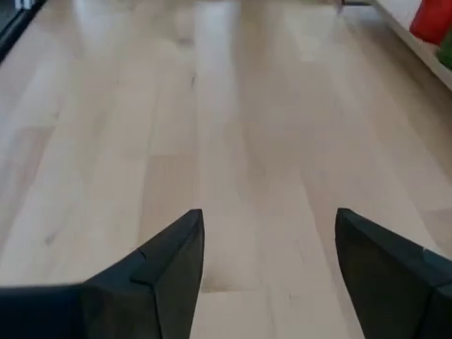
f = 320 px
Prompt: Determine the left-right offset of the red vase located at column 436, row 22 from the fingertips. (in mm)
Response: right 221

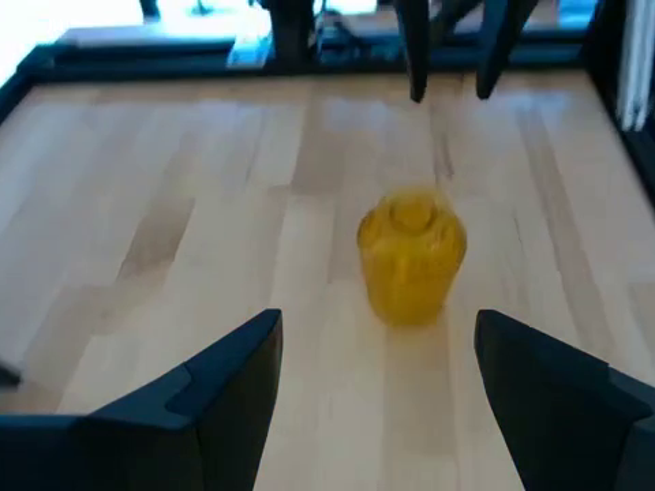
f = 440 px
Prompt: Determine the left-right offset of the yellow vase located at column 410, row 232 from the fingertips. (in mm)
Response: right 34

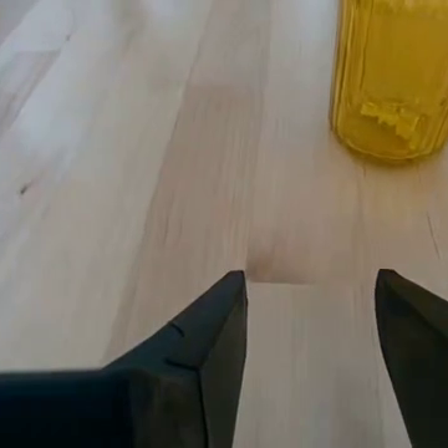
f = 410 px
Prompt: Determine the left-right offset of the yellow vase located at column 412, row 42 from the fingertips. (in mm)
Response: right 41

